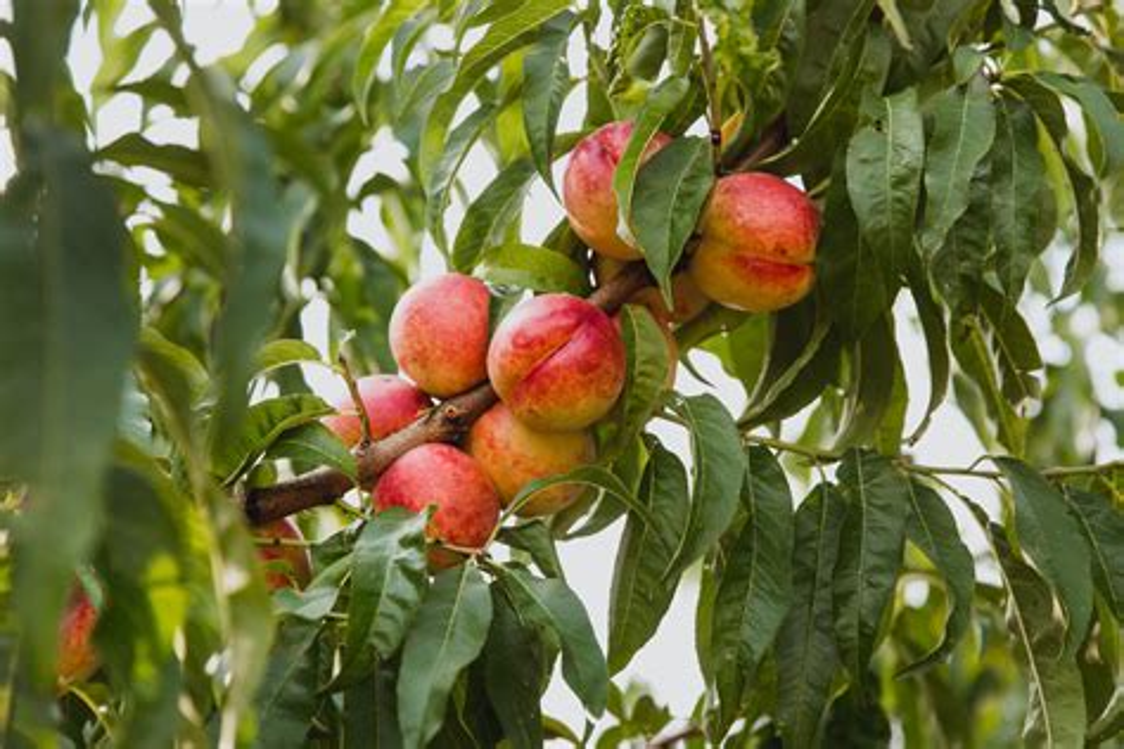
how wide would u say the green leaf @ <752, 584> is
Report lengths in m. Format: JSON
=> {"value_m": 0.03}
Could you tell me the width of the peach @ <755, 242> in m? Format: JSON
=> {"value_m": 0.07}
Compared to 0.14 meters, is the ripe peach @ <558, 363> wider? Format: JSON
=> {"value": false}
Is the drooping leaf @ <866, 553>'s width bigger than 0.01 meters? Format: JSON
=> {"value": true}
